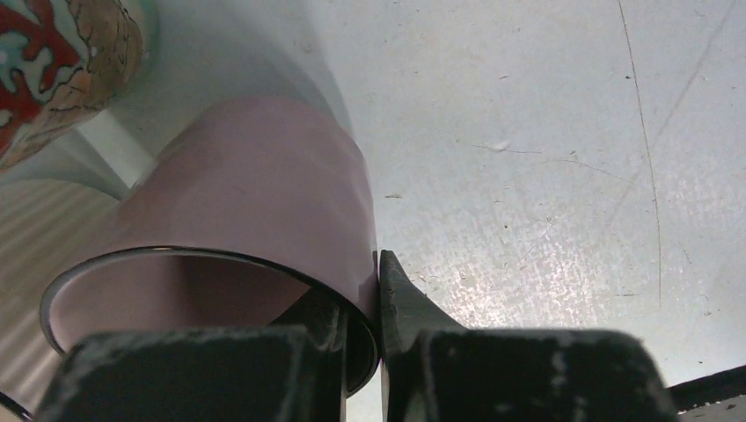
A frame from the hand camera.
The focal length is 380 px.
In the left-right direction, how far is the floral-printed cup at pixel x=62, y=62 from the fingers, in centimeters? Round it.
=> Best guess: 7cm left.
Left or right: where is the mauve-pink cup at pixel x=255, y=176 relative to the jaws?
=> Should be left.
